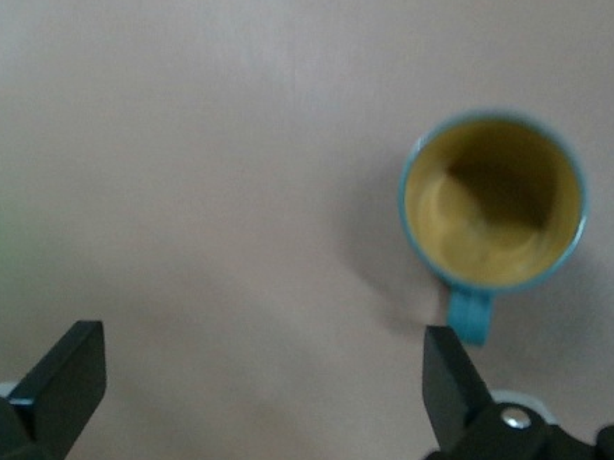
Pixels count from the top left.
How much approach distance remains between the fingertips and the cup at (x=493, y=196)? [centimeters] around 16.6 centimeters
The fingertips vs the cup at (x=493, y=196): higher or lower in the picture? lower
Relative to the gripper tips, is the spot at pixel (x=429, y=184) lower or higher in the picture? higher
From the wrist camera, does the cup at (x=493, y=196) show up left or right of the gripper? right
